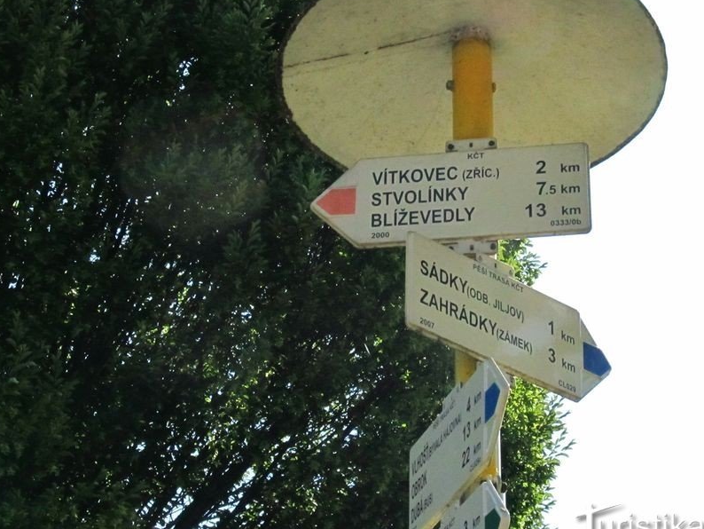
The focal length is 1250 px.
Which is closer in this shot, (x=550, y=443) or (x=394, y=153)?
(x=394, y=153)

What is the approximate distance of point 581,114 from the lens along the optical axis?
5.61 meters

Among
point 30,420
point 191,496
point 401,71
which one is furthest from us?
point 191,496

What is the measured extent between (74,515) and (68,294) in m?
1.44

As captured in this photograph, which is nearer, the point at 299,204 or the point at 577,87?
the point at 577,87

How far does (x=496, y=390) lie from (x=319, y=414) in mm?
4540

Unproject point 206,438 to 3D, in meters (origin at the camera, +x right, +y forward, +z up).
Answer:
(-0.94, 8.10, -1.12)

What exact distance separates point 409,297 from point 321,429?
423 centimetres

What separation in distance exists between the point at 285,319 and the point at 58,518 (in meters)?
1.91

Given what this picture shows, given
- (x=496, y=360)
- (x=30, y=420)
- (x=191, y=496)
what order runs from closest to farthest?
1. (x=496, y=360)
2. (x=30, y=420)
3. (x=191, y=496)

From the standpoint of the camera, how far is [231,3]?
28.1ft

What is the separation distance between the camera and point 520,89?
215 inches

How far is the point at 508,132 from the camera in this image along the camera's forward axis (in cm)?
561

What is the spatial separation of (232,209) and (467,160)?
3484 millimetres

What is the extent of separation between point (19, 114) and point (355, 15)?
3.07m

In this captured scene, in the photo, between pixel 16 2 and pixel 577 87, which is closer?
pixel 577 87

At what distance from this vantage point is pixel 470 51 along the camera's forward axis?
17.2 ft

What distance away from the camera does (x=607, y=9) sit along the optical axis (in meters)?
5.25

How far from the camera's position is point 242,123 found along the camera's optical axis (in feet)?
27.4

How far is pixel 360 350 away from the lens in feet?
26.8

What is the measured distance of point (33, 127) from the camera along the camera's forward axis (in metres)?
7.69

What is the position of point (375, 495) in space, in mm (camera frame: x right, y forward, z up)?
(150, 7980, -1471)

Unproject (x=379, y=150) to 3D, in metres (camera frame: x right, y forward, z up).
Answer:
(0.12, 5.76, 0.52)
